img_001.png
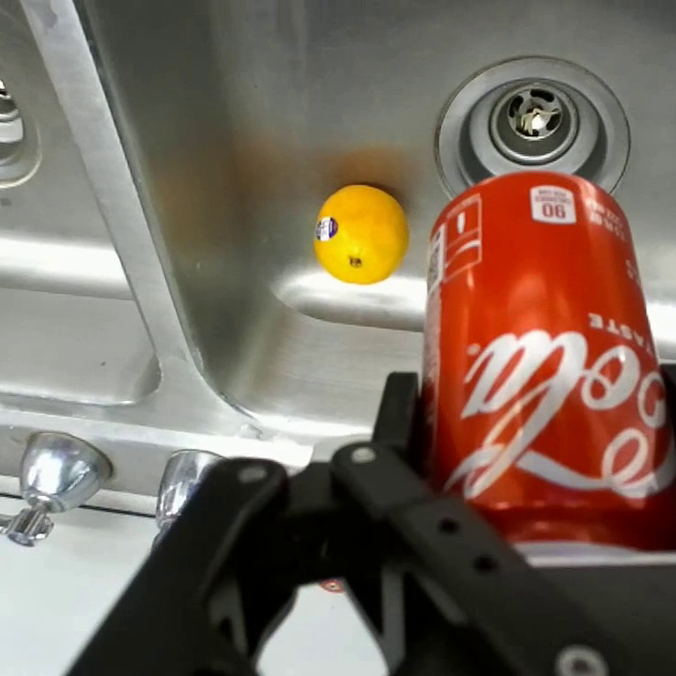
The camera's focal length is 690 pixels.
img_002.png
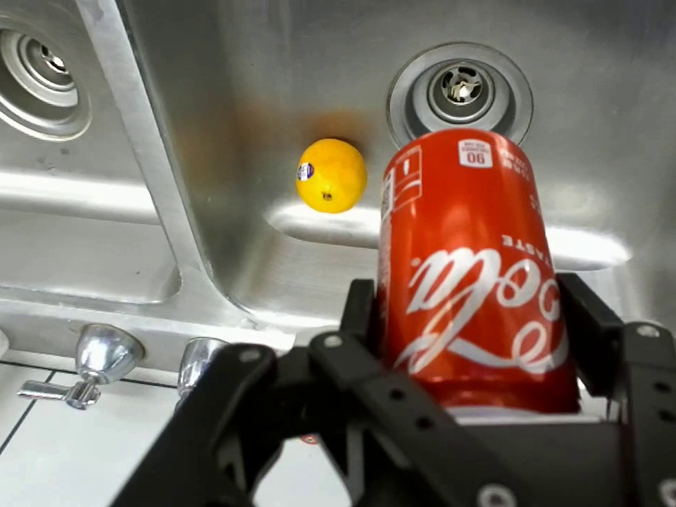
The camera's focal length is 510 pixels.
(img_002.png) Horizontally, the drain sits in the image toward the right.
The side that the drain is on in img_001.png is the right.
